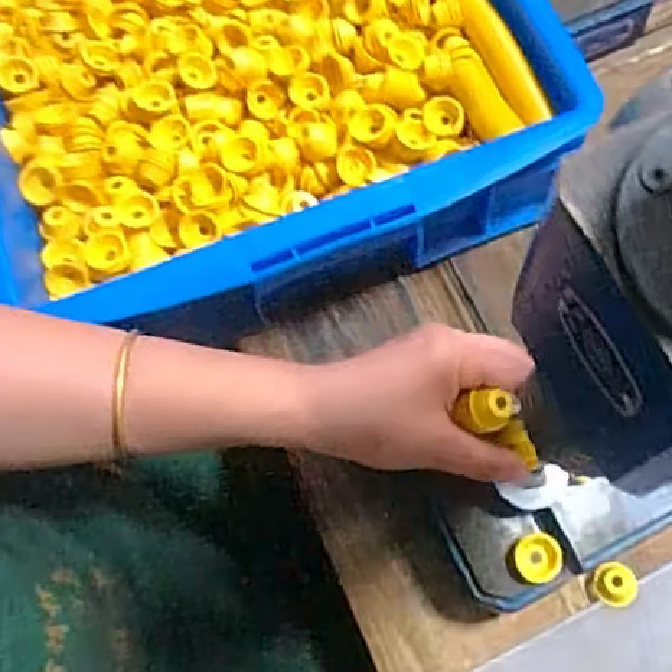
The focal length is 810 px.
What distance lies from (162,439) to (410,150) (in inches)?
8.86

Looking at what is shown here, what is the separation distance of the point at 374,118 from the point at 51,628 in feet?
1.051

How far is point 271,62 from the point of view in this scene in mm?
523

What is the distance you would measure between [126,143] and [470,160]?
0.717 ft

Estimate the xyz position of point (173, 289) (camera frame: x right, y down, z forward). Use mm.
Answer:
(-82, -26, 429)

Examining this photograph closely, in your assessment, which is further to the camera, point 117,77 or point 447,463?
point 117,77

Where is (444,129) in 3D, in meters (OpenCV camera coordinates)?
(0.068, -0.129, 0.490)

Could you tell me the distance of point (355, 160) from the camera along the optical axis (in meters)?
0.497

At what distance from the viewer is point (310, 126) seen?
0.502 meters

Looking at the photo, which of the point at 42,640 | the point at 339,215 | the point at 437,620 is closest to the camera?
the point at 42,640

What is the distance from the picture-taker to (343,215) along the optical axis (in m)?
0.429

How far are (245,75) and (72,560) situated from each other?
0.302 m

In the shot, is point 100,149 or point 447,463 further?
point 100,149

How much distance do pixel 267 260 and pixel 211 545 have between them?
0.197 m

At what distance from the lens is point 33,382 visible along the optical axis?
1.208 feet

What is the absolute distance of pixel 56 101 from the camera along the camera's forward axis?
532mm

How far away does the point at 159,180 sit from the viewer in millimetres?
502

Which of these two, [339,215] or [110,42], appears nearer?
[339,215]

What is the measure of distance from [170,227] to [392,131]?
0.147 metres

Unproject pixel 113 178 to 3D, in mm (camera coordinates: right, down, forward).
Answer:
(-133, -97, 503)

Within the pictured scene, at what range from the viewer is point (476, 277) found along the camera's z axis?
21.40 inches

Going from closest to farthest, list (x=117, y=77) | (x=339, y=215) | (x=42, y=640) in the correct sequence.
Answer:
1. (x=42, y=640)
2. (x=339, y=215)
3. (x=117, y=77)

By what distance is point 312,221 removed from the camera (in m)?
0.429
